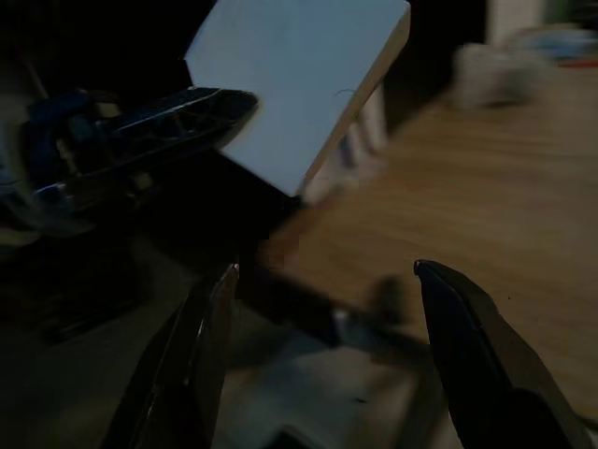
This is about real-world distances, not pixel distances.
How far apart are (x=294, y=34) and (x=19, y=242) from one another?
176mm

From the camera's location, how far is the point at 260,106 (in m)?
0.184

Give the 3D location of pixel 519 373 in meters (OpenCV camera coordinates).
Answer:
(0.039, 0.027, 0.067)

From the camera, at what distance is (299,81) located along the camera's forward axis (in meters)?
0.179

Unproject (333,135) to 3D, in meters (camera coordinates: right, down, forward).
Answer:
(0.017, -0.040, 0.184)

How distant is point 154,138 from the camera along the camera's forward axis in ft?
0.587

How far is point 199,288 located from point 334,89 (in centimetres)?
12.2

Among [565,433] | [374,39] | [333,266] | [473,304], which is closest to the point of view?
[565,433]

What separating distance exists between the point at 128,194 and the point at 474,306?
180 mm

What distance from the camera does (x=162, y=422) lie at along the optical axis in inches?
2.60

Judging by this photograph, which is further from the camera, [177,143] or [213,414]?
[177,143]

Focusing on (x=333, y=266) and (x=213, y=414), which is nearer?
(x=213, y=414)

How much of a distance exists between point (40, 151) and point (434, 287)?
0.176 metres

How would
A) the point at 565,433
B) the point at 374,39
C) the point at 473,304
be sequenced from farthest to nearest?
the point at 374,39 → the point at 473,304 → the point at 565,433

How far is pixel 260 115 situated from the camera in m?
0.185

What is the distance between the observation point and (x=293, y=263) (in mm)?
274

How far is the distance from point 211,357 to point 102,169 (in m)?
0.129

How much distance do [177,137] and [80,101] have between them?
0.046m

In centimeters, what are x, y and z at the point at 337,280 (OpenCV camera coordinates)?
(2.5, 4.0, 24.6)

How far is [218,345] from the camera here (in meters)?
0.087

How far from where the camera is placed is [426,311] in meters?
0.103

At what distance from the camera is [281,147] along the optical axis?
0.609 ft

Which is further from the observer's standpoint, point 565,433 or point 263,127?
point 263,127
